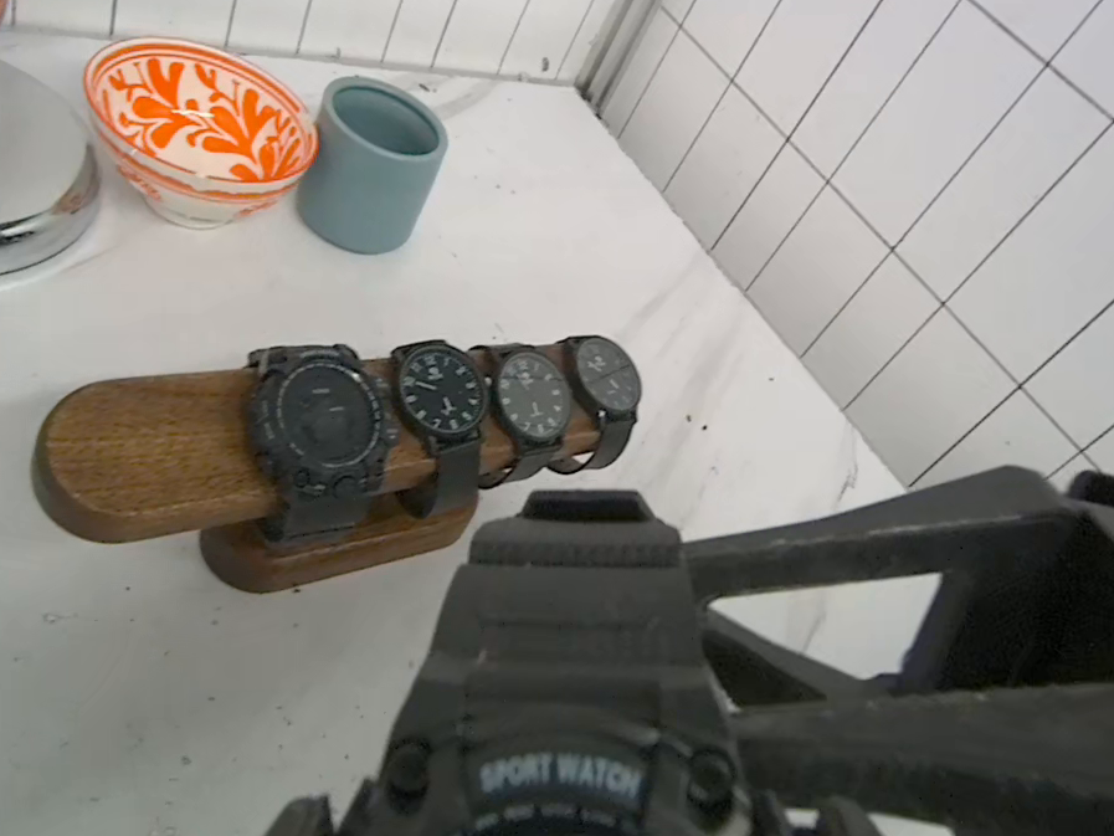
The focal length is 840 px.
Input: Give your best guess for how wide the bowl is.
1: 0.119 m
2: 0.277 m
3: 0.181 m
4: 0.423 m
Output: 1: 0.119 m
Input: Find the depth of the cup.
1: 0.306 m
2: 1.194 m
3: 0.481 m
4: 0.758 m
Output: 3: 0.481 m
Input: How far off is the bowl from whoever took this picture?
1: 0.484 m
2: 1.825 m
3: 0.940 m
Output: 1: 0.484 m
